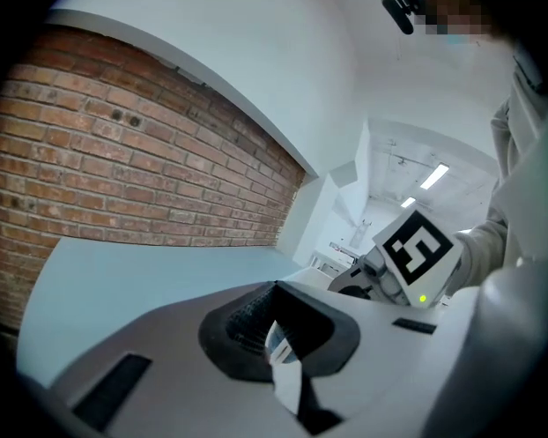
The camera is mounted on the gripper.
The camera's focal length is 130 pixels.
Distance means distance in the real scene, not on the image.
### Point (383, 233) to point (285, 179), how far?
86.0 centimeters

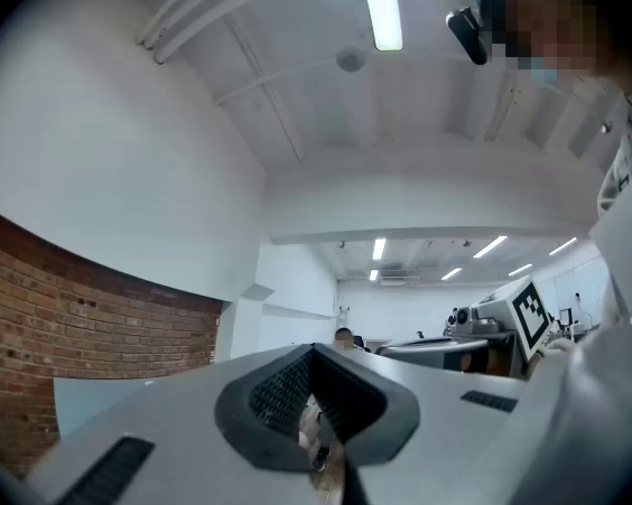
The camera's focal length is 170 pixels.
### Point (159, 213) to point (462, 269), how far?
678.6 centimeters

